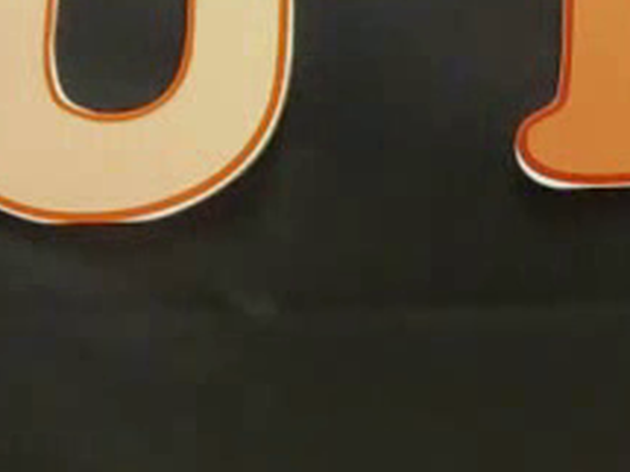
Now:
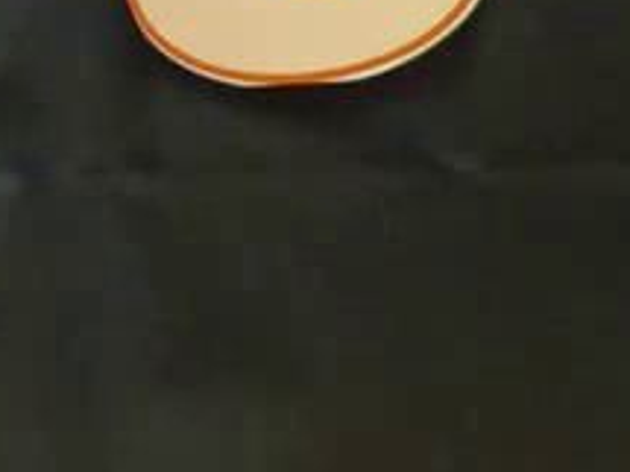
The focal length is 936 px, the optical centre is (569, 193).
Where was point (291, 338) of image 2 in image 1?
out of view
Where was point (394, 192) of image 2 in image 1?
[187, 329]
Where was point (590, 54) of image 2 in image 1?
[378, 191]
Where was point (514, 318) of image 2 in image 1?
[311, 456]
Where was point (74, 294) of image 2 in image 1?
out of view
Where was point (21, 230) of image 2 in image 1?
out of view
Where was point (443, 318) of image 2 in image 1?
[241, 456]
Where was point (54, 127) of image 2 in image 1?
out of view
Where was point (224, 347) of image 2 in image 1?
out of view
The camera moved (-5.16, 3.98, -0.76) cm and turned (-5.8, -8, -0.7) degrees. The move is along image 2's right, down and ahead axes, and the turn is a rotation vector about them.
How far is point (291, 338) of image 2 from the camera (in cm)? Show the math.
In image 1: out of view, so can't triangulate
Depth: about 62.3 cm
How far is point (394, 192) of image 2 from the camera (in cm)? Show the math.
In image 1: (187, 329)
Lens distortion: too large to triangulate
Depth: about 61.4 cm
